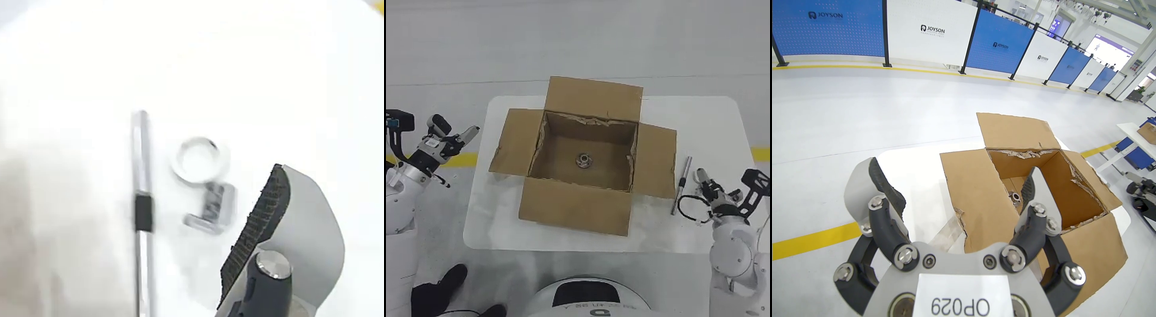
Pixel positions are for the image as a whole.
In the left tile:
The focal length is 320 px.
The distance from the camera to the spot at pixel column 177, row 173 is 30 centimetres.
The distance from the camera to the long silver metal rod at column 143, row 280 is 27 centimetres.
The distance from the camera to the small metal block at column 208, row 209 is 28 centimetres.
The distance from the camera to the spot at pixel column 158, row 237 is 29 centimetres.
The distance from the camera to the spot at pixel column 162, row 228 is 29 centimetres.
